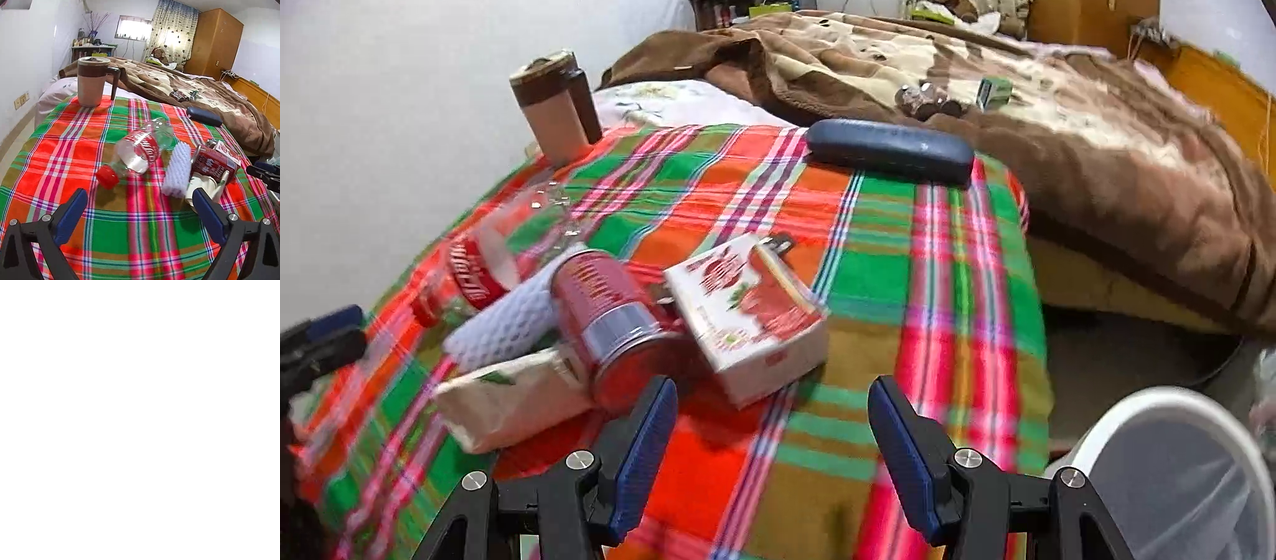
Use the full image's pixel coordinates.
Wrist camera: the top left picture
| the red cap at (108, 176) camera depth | 157 millimetres |
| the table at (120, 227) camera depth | 138 millimetres |
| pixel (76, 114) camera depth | 314 millimetres |
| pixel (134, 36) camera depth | 2046 millimetres |
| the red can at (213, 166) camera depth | 203 millimetres |
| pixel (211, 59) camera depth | 1649 millimetres |
